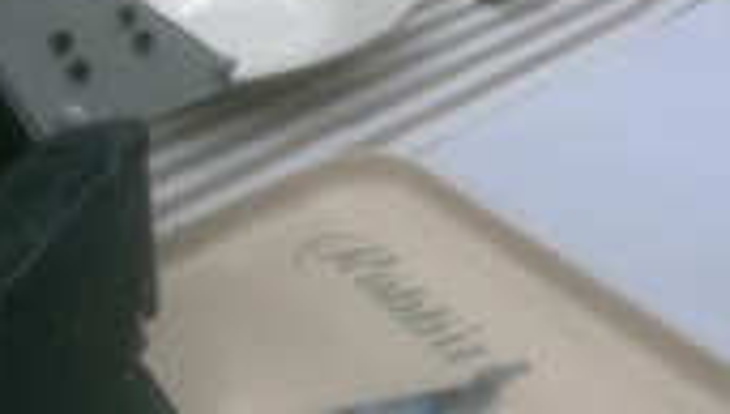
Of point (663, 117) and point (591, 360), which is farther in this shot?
point (663, 117)

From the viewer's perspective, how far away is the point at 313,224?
0.369 meters

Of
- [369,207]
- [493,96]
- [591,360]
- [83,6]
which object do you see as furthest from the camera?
[493,96]

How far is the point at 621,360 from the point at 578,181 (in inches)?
3.96

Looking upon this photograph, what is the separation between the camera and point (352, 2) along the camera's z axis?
1.605ft

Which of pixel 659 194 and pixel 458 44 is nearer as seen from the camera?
pixel 659 194

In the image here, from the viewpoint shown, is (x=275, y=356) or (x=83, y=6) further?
(x=275, y=356)

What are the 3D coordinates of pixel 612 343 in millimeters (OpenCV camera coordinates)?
(82, 45, 310)

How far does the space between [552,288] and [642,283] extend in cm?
3.4

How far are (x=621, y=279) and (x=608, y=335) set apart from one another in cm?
3.2

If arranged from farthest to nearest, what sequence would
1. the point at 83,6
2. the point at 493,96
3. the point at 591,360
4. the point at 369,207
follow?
the point at 493,96 > the point at 369,207 > the point at 591,360 > the point at 83,6

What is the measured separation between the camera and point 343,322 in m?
0.327

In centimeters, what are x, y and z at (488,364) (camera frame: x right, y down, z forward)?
(4.1, 5.1, 30.7)

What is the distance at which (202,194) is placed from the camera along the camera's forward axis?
0.393 meters

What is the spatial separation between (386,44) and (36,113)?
1.031ft

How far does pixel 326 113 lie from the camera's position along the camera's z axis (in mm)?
435

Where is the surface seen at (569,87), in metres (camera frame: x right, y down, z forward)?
(0.100, -0.058, 0.444)

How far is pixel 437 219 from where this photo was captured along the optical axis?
1.198 feet

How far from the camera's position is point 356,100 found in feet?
1.452

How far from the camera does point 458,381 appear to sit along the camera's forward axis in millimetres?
302

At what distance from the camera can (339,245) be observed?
0.359m

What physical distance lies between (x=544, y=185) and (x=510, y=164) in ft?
0.063
